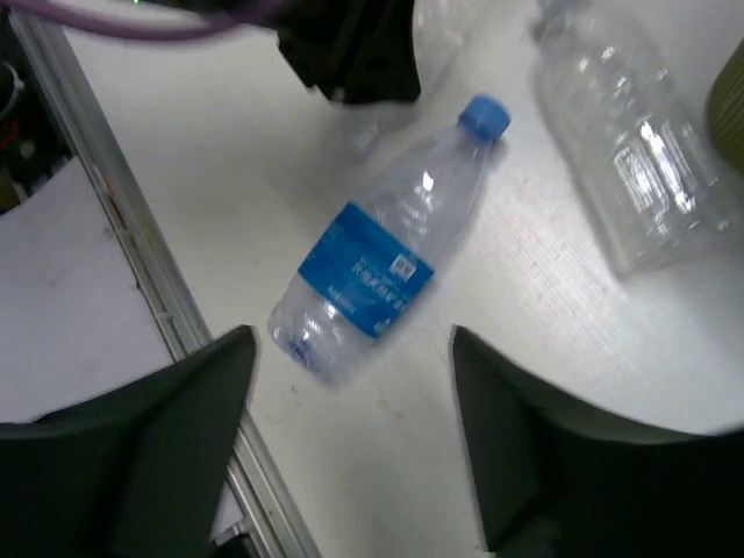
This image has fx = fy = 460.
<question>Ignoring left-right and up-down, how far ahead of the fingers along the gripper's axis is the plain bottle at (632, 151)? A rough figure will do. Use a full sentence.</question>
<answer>The forward offset of the plain bottle at (632, 151) from the gripper's fingertips along the tool axis is 19 cm.</answer>
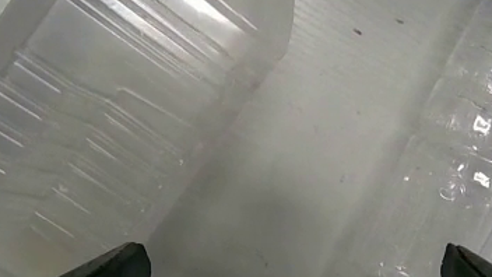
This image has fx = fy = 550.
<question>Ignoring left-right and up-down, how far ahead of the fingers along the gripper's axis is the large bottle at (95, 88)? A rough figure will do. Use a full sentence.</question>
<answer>The forward offset of the large bottle at (95, 88) from the gripper's fingertips along the tool axis is 5 cm.</answer>
